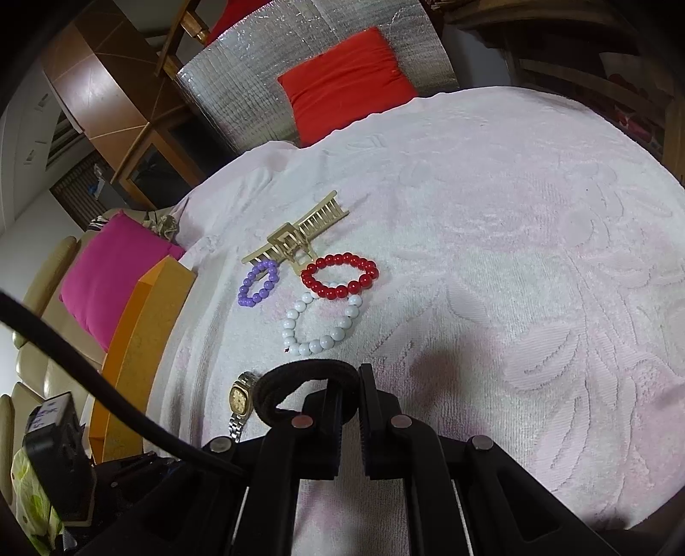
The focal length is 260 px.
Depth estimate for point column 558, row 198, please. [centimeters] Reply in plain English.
In camera coordinates, point column 558, row 198 has a depth of 15.7 cm.
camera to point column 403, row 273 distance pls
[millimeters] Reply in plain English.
In this image, the depth of point column 403, row 273 is roughly 189 mm.
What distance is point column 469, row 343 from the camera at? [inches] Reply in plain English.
The distance between the lens and point column 469, row 343 is 5.4 in.
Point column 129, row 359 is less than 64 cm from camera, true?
yes
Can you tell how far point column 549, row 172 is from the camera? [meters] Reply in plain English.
In this image, the depth of point column 549, row 172 is roughly 0.177 m.
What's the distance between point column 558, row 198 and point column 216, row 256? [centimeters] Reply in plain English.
A straight line from point column 558, row 198 to point column 216, row 256 would be 47.0 cm long.
